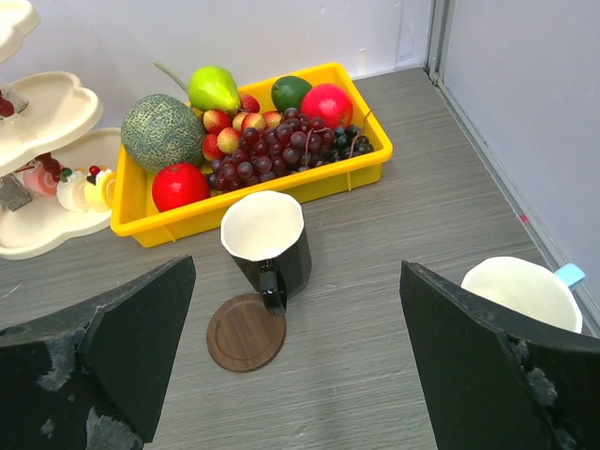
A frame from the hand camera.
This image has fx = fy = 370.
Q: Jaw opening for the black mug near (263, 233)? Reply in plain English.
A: My estimate is 74 millimetres.
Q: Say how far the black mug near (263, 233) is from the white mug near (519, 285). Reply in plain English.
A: That's roughly 231 millimetres.
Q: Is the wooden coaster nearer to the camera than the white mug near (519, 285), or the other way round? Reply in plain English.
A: The white mug is closer to the camera.
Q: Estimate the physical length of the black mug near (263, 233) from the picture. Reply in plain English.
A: I'd put the black mug near (263, 233) at 116 millimetres.
